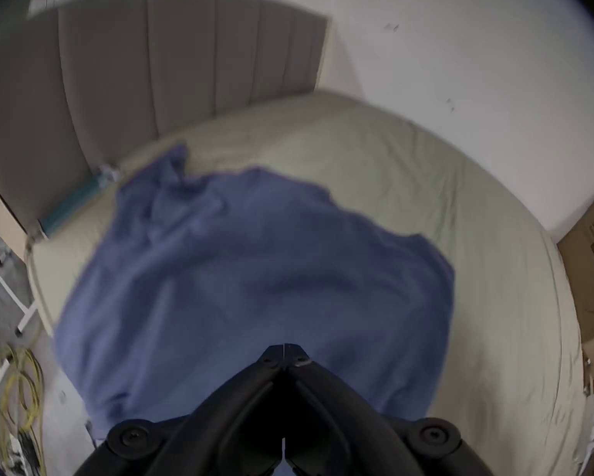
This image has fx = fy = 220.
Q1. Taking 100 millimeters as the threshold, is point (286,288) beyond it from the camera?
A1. Yes

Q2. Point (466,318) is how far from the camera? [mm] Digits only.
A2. 209

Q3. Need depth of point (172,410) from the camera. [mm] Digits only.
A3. 109

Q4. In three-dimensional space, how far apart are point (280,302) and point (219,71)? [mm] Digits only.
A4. 504

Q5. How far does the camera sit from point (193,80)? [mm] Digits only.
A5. 344

